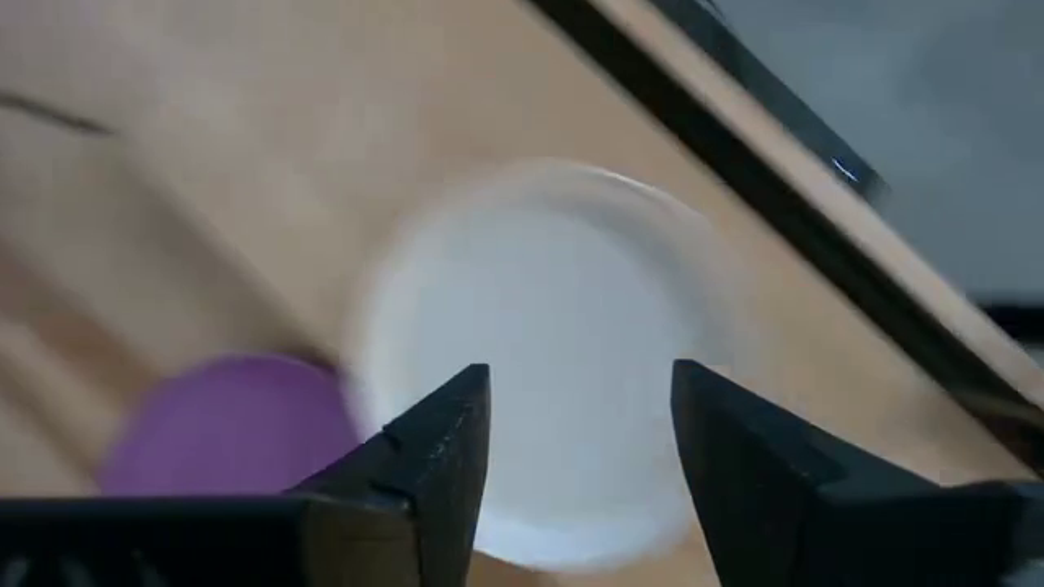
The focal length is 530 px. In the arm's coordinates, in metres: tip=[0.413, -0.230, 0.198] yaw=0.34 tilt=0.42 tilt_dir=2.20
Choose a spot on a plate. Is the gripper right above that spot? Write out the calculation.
Plate: pixel (547, 326)
Where the gripper would land: (593, 345)
Offset right in the picture ≈ -0.022 m
Offset up in the picture ≈ 0.009 m
Picture right, in the arm's axes = (cos(yaw), sin(yaw)) = (cos(0.34), sin(0.34)) = (0.943, 0.333)
Picture up, in the arm's axes = (-sin(yaw), cos(yaw)) = (-0.333, 0.943)
Move = offset right × picture right + offset up × picture up = -0.022 × (0.943, 0.333) + 0.009 × (-0.333, 0.943) = (-0.024, 0.001) m
Target = tip + move = (0.413, -0.230) + (-0.024, 0.001) = (0.389, -0.229) m
Length of the move = √((-0.024)² + 0.001²) = 0.024 m
Lined up (within 0.02 m)? 0.024 ≥ 0.02, so no
